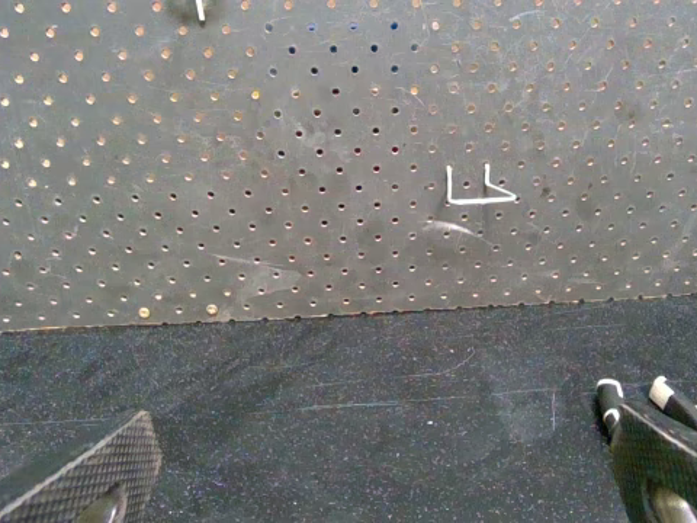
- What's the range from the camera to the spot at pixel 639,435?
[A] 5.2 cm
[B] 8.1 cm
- [B] 8.1 cm
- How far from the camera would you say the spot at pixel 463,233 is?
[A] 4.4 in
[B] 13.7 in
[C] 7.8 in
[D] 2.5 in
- [B] 13.7 in
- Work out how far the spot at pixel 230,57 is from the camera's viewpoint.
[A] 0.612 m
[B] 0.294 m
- [B] 0.294 m
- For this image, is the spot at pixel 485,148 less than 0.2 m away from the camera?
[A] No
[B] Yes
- [A] No
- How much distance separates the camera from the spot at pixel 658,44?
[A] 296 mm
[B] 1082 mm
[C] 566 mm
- [A] 296 mm
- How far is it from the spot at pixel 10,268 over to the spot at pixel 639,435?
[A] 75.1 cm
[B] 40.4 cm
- [B] 40.4 cm
